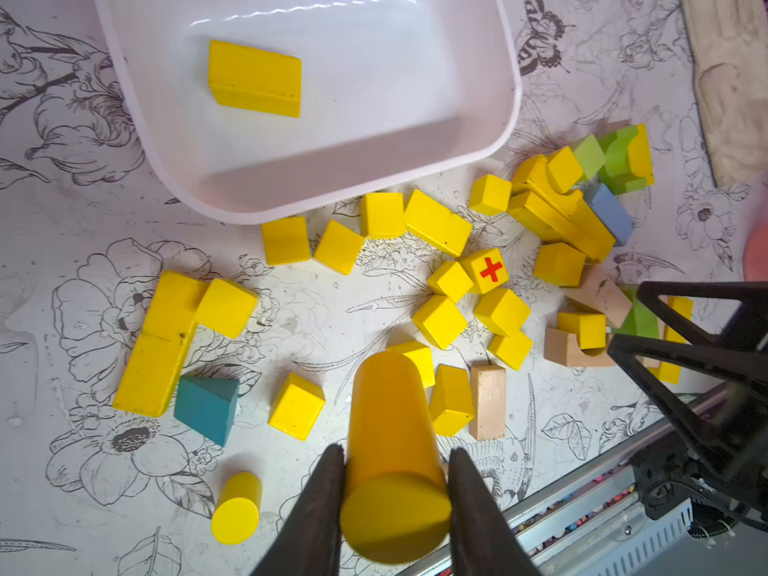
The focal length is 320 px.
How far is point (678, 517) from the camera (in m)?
0.368
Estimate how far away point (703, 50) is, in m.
0.371
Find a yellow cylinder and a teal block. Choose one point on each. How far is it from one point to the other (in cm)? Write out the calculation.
Yellow cylinder: at (395, 514), depth: about 7.9 cm
Teal block: at (207, 397), depth: about 21.6 cm
Difference across the image: about 12.8 cm
Depth difference = 21.6 - 7.9 = 13.7 cm
Distance = sqrt(difference across the image^2 + depth difference^2) = sqrt(12.8^2 + 13.7^2) = 18.7 cm
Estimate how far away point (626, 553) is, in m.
0.348
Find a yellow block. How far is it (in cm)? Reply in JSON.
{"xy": [255, 78], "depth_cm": 21.8}
